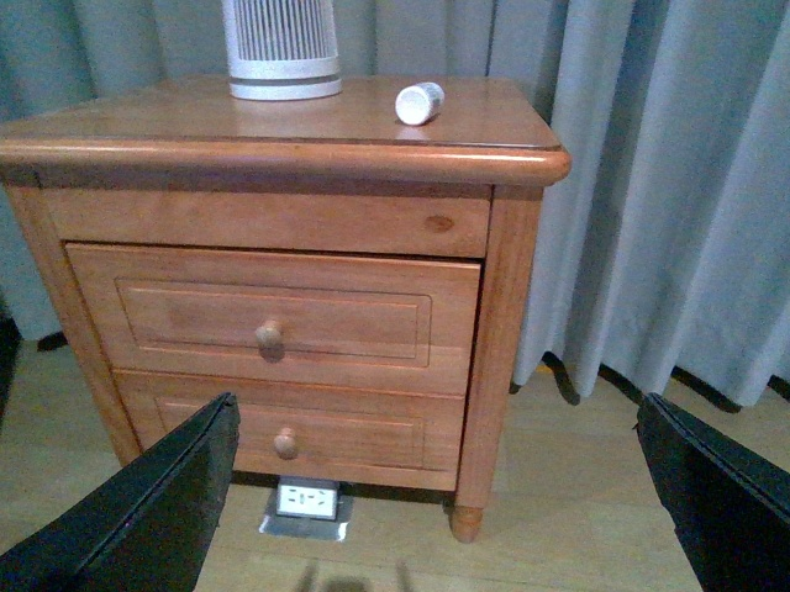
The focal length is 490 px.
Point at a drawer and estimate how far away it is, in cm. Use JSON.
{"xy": [363, 323], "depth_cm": 44.8}
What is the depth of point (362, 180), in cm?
37.6
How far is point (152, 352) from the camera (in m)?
0.496
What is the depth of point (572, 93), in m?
0.618
